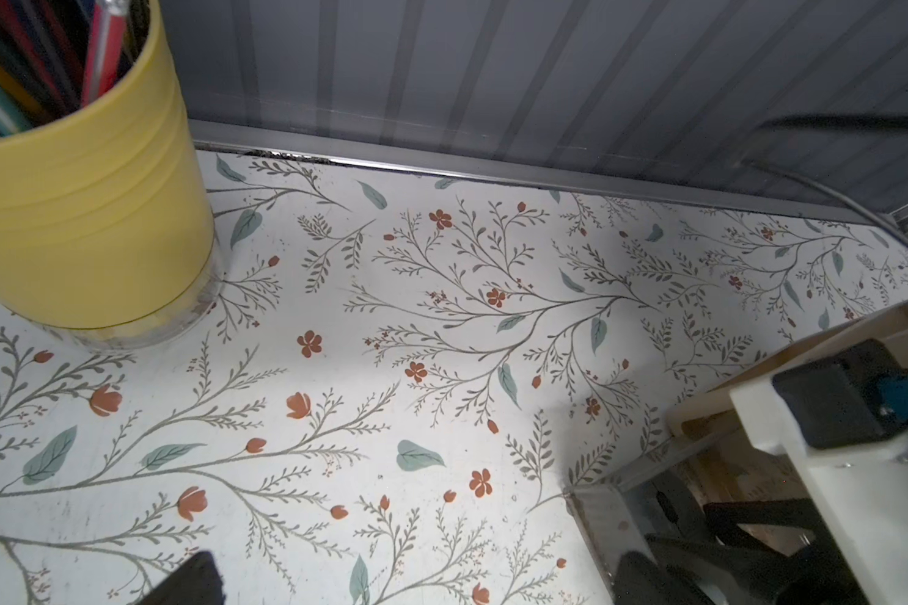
What distance along the pointing axis separates the jaws from the yellow pencil cup at [52, 196]?
=> 2.8 inches
how to center the jaws on the yellow pencil cup at [52, 196]? left or right, up or down, how much
=> left: 4.5 inches, up: 2.6 inches
